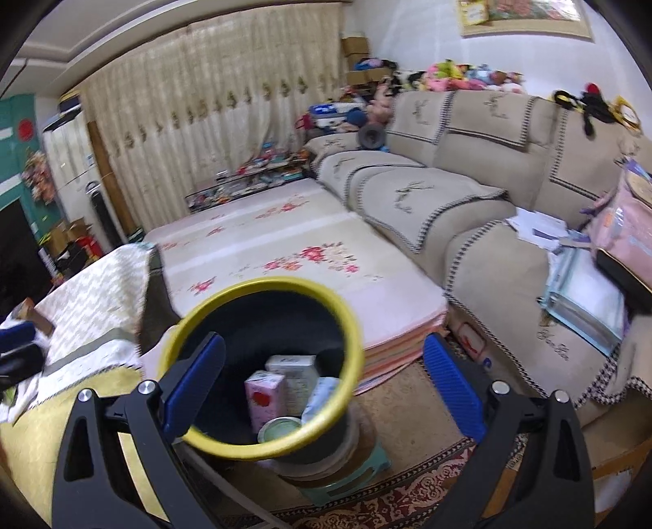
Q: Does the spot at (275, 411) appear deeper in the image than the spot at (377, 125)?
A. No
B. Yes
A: A
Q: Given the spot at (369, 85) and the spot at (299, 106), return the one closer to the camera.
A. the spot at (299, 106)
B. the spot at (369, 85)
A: B
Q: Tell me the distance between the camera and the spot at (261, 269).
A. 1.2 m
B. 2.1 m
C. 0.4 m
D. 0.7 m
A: A
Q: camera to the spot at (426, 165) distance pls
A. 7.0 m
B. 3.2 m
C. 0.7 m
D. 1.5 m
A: D
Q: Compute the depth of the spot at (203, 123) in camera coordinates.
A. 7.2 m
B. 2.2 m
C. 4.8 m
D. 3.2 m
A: B
